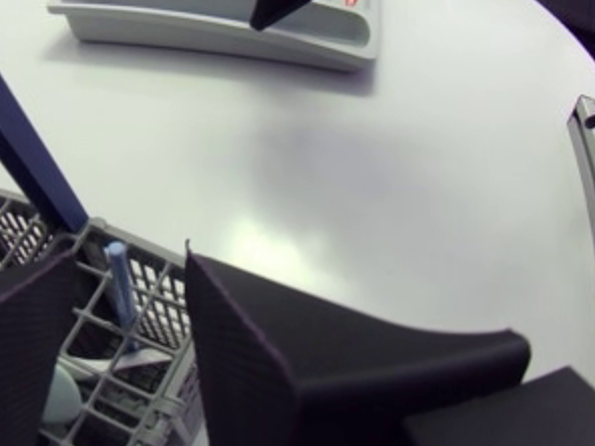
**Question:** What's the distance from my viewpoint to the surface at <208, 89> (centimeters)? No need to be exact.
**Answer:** 41 cm.

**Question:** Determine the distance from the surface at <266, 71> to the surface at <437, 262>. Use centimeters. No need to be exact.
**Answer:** 25 cm.

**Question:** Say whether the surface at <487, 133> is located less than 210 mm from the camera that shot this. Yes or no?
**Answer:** No.

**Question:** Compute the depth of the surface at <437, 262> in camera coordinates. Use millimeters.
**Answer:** 319 mm.

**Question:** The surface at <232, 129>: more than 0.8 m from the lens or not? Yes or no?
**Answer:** No.

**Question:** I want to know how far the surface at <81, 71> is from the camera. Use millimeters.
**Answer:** 420 mm.

